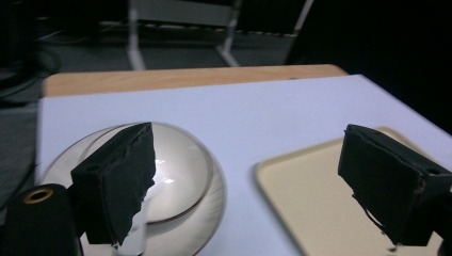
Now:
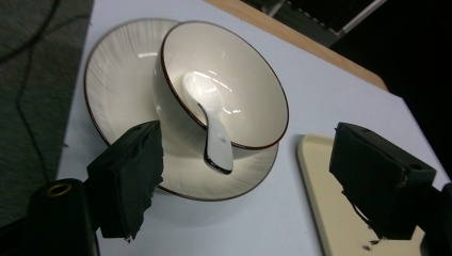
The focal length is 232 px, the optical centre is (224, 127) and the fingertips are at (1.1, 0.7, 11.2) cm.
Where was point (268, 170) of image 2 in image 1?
[217, 217]
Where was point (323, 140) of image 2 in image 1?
[280, 158]
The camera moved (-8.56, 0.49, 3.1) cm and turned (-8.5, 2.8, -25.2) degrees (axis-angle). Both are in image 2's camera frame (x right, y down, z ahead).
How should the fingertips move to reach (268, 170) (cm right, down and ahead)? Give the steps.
Match in image 1: (217, 217)
Lens distortion: small
With the camera's turn undone = (217, 217) rotated by (8.5, -2.8, 25.2) degrees = (177, 167)
Disparity in x = 177 − 268 = -91 px
Pixels from centre = 177 − 224 = -47 px
Depth = (focal length × move right − pixels from centre × move ahead) / disparity = (232 × (-8.56) − (-47) × 3.1) / (-91) = (-1985.92 − (-145.7)) / (-91) = -1840.22 / (-91) = 20.2 cm
Right of the camera = (x − centre x) × depth / focal length = (268 − 224) × 20.2 / 232 = 3.8 cm
Down from the camera = (y − centre y) × depth / focal length = (170 − 127) × 20.2 / 232 = 3.7 cm
From the fingertips = (right, down, depth) − fingertips = (3.8, 3.7, 20.2) − (1.1, 0.7, 11.2) = (2.7, 3.0, 9.0) cm
Would closing now pinch that exact spot? no
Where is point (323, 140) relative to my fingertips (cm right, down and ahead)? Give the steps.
Match in image 1: (280, 158)
Lens distortion: small
With the camera's turn undone = (280, 158) rotated by (8.5, -2.8, 25.2) degrees = (257, 142)
Disparity in x = 257 − 323 = -66 px
Pixels from centre = 257 − 224 = 33 px
Depth = (focal length × move right − pixels from centre × move ahead) / disparity = (232 × (-8.56) − 33 × 3.1) / (-66) = (-1985.92 − 102.3) / (-66) = -2088.22 / (-66) = 31.6 cm
Right of the camera = (x − centre x) × depth / focal length = (323 − 224) × 31.6 / 232 = 13.5 cm
Down from the camera = (y − centre y) × depth / focal length = (140 − 127) × 31.6 / 232 = 1.8 cm
From the fingertips = (right, down, depth) − fingertips = (13.5, 1.8, 31.6) − (1.1, 0.7, 11.2) = (12.4, 1.1, 20.4) cm
Would closing now pinch that exact spot? no
